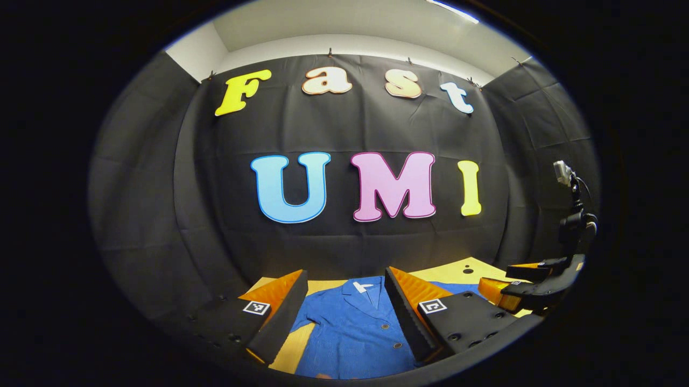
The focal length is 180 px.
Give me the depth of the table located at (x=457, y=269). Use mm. Looks like 630 millimeters.
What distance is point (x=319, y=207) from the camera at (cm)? About 65.6 centimeters from the camera.
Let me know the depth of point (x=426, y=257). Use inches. 26.7 inches or so.
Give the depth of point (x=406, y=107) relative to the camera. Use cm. Around 64.3 centimeters.
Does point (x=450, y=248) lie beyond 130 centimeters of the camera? no
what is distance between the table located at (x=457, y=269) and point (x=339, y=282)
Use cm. The distance is about 57.6 centimeters.
